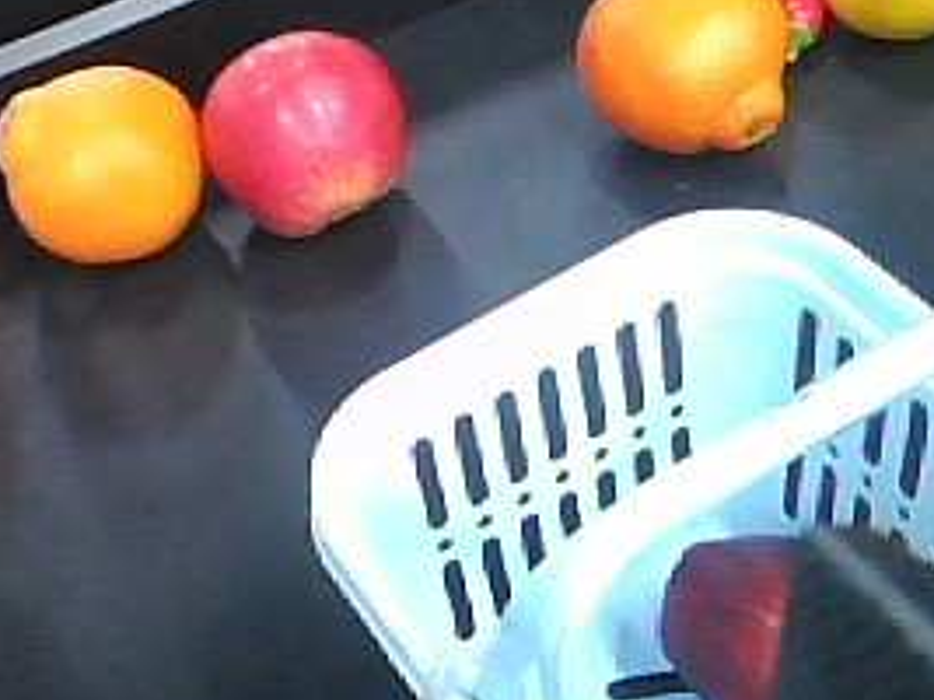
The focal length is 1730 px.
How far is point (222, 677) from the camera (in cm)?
65.1
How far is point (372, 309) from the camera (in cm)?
77.2
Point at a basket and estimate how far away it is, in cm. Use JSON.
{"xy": [725, 376], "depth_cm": 60.2}
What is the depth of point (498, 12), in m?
0.912
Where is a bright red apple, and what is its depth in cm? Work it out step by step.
Location: (306, 117)
Edge pixels: (213, 177), (395, 80)
Size in pixels = sqrt((395 - 213)^2 + (177 - 80)^2) = 206 px
Actual size ≈ 9.3 cm
Distance = focal length * actual size / size in pixels = 1730 * 9.3 / 206 = 78.1 cm
